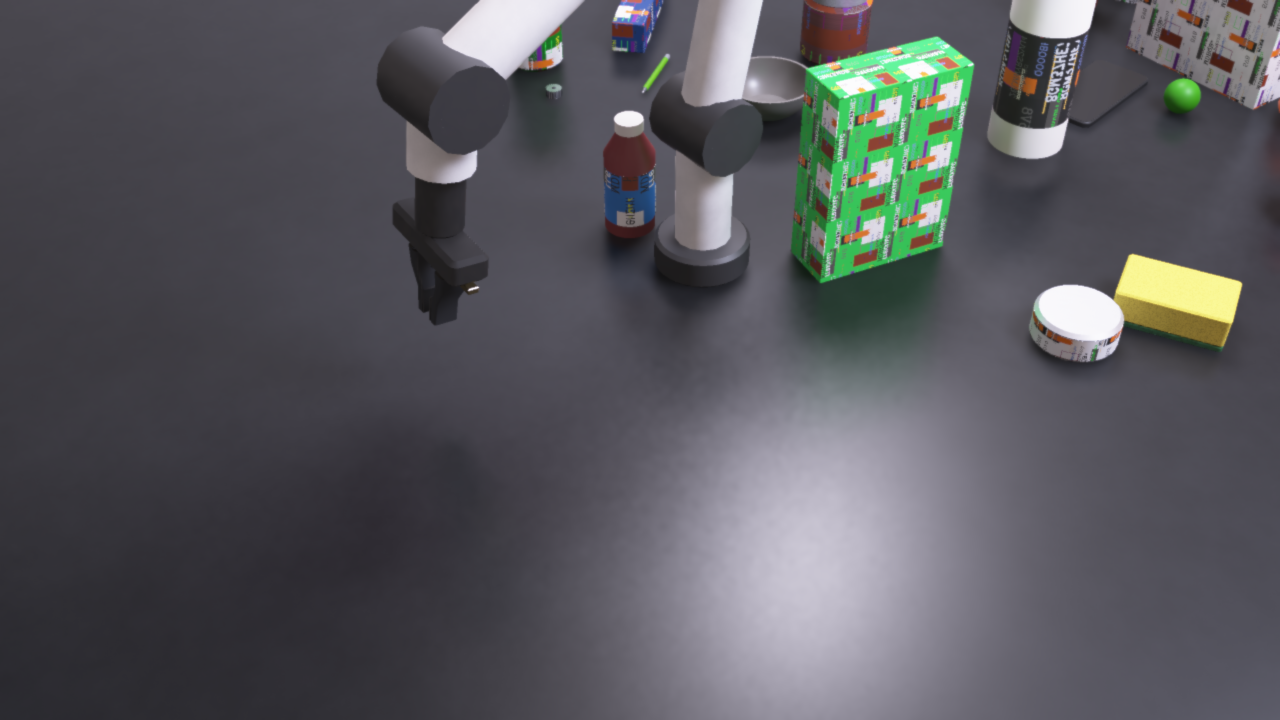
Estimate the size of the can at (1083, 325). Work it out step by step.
Physical span: about 8.3 cm
Edge pixels: (1032, 312), (1119, 334)
Span in the image = sqrt((1119 - 1032)^2 + (334 - 312)^2) = 90 px
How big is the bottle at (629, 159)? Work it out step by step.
Physical span: about 13.9 cm
Edge pixels: (629, 111), (629, 237)
Span in the image = 237 - 111 = 126 px
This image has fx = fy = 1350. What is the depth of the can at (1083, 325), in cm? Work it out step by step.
Depth = focal length * physical span / span in the image = 1350 * 8.3 / 90 = 124.5 cm
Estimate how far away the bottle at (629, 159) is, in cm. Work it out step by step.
Depth = focal length * physical span / span in the image = 1350 * 13.9 / 126 = 148.9 cm
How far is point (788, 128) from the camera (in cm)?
163.4
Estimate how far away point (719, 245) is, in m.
1.39
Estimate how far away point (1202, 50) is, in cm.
168.7
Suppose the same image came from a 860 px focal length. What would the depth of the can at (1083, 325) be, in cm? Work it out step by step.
Depth = focal length * physical span / span in the image = 860 * 8.3 / 90 = 79.3 cm
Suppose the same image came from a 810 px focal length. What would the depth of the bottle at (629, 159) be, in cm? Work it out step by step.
Depth = focal length * physical span / span in the image = 810 * 13.9 / 126 = 89.4 cm
